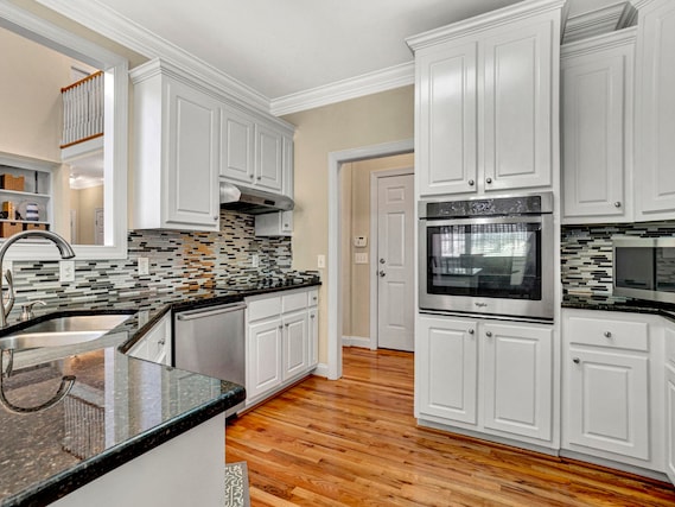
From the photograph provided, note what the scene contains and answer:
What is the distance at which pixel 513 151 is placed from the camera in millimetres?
2221

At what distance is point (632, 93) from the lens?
2.23m

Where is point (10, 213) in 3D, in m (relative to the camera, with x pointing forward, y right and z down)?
(4.29, -3.93, -0.48)

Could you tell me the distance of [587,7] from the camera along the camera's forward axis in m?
2.29

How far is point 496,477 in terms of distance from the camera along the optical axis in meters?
1.97

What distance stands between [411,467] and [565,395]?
96 cm

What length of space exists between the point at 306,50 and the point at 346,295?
2.88m

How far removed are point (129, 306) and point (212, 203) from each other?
1.09 metres

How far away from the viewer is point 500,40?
224cm

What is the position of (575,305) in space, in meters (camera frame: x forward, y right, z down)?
(2.11, 1.32, 0.29)

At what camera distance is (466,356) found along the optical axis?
2324mm

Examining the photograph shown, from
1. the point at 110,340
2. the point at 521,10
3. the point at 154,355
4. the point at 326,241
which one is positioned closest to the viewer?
the point at 110,340

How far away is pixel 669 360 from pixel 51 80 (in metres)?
6.31

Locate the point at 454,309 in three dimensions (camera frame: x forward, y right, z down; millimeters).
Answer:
(2361, 733, 351)

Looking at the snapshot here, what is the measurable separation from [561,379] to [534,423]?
0.30 metres

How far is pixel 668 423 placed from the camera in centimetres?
187

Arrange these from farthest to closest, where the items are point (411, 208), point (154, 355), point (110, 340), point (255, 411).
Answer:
point (411, 208) > point (255, 411) > point (154, 355) > point (110, 340)

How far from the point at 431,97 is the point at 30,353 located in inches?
95.2

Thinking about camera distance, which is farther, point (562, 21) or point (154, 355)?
point (562, 21)

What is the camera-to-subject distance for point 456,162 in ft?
7.76

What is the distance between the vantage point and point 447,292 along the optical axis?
7.84 ft

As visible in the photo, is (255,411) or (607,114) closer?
(607,114)
